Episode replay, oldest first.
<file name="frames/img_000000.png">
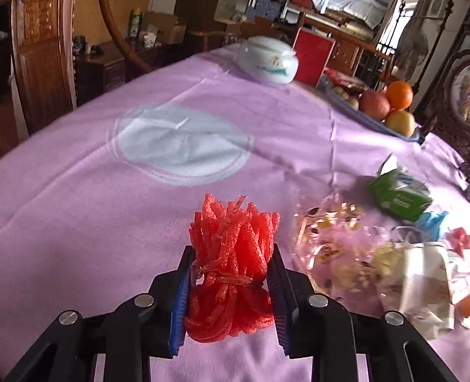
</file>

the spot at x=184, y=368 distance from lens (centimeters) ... 11.0
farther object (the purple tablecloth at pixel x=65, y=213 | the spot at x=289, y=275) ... purple tablecloth at pixel x=65, y=213
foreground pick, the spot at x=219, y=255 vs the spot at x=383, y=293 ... spot at x=219, y=255
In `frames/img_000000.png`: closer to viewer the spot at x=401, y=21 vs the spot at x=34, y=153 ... spot at x=34, y=153
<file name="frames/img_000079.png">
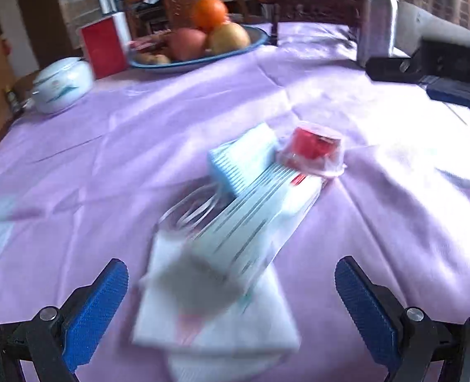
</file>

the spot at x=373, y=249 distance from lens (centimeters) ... 15.6
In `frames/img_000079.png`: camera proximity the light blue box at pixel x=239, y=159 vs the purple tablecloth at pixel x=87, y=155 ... light blue box
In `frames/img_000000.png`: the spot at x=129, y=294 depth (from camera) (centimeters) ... 13.4
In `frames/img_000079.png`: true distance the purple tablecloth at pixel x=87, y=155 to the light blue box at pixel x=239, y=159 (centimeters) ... 20.5
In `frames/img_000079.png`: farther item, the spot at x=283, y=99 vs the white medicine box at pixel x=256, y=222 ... spot at x=283, y=99
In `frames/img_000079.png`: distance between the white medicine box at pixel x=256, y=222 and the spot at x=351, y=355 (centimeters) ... 10.0
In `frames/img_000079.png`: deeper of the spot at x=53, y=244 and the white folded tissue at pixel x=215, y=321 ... spot at x=53, y=244
